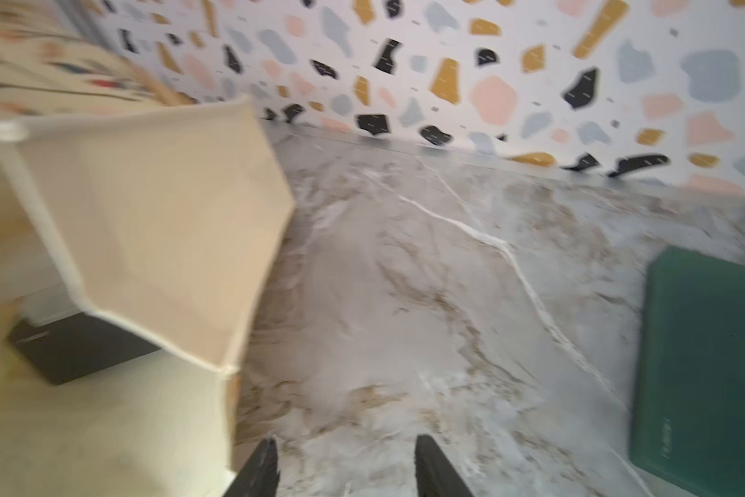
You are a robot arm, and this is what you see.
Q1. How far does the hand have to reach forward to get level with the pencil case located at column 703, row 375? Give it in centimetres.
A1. The pencil case located at column 703, row 375 is 12.9 centimetres ahead.

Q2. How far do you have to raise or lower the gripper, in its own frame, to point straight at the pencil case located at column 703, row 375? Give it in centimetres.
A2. Go 8.9 centimetres down.

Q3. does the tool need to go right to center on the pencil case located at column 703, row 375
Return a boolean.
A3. true

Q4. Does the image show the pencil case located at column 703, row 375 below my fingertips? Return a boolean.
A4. False.

